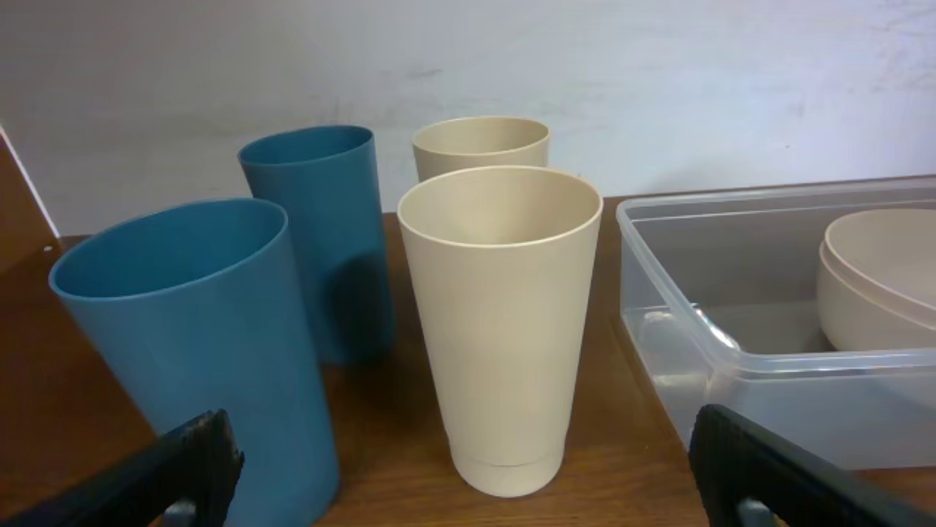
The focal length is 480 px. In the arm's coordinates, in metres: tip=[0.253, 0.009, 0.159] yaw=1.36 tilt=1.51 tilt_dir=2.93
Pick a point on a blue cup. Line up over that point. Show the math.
Blue cup: pixel (310, 167)
Spot straight below the gripper: below the picture
Error right in the picture ≈ -0.095 m
Error up in the picture ≈ 0.208 m
Picture right, in the arm's axes = (cos(yaw), sin(yaw)) = (cos(1.36), sin(1.36)) = (0.209, 0.978)
Picture up, in the arm's axes = (-sin(yaw), cos(yaw)) = (-0.978, 0.209)
Move = error right × picture right + error up × picture up = -0.095 × (0.209, 0.978) + 0.208 × (-0.978, 0.209) = (-0.223, -0.049) m
New position = tip + move = (0.253, 0.009) + (-0.223, -0.049) = (0.030, -0.040) m
Length of the move = √((-0.223)² + (-0.049)²) = 0.228 m
Lined up to begin with (within 0.02 m)? 0.228 ≥ 0.02, so no
